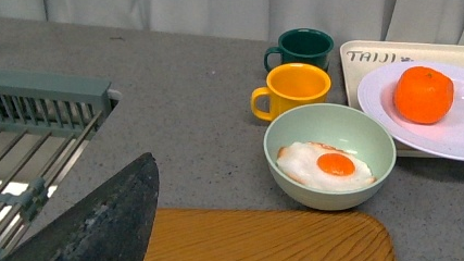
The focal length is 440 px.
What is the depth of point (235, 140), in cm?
52.2
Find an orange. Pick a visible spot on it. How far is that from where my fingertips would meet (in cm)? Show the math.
Where the fingertips would meet: at (340, 169), depth ≈ 10.2 cm
Orange: at (423, 95), depth ≈ 53.7 cm
Forward = object depth − fingertip depth = 53.7 − 10.2 = 43.5 cm
Right of the fingertips ≈ 14.7 cm
Down from the fingertips ≈ -1.2 cm
Total distance = √(forward² + right² + down²) = √(43.5² + 14.7² + (-1.2)²) = 45.9 cm
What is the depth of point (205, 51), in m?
0.70
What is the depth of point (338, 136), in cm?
49.6
